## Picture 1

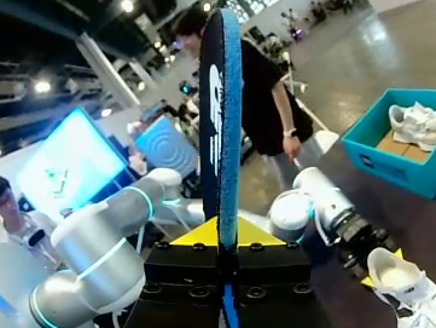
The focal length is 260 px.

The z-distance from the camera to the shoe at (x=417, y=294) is 0.31 metres.
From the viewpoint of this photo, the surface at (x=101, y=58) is 5.78 metres away.
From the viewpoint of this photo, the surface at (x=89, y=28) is 5.50 metres away.
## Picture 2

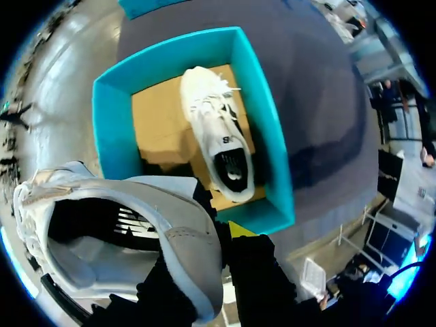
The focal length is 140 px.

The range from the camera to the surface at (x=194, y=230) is 0.07 metres.
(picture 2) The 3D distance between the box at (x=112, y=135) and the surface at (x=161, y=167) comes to 0.14 metres.
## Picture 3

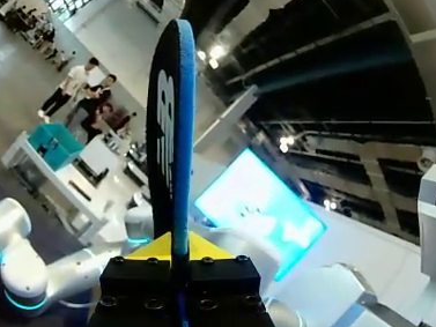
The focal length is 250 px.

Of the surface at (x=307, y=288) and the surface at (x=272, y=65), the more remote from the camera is the surface at (x=272, y=65).
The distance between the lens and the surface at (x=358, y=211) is 7.48 metres.
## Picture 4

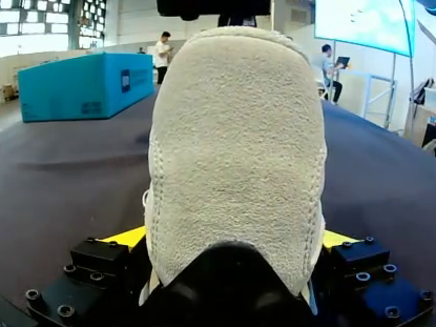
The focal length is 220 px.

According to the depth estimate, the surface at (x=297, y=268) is 0.08 metres from the camera.
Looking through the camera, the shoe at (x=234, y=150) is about 0.07 metres away.
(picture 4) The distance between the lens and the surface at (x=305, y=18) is 4.42 metres.
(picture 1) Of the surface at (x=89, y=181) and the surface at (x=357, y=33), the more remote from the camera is the surface at (x=357, y=33).
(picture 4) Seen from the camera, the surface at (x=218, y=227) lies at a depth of 0.07 metres.
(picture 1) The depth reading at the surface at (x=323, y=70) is 4.49 metres.
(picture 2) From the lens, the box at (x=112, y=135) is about 0.23 metres away.
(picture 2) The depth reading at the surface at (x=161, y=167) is 0.33 metres.
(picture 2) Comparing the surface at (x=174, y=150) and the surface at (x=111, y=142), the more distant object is the surface at (x=174, y=150).
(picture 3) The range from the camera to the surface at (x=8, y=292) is 0.29 metres.
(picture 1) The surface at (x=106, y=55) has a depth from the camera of 6.31 metres.
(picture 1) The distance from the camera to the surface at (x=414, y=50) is 2.51 metres.
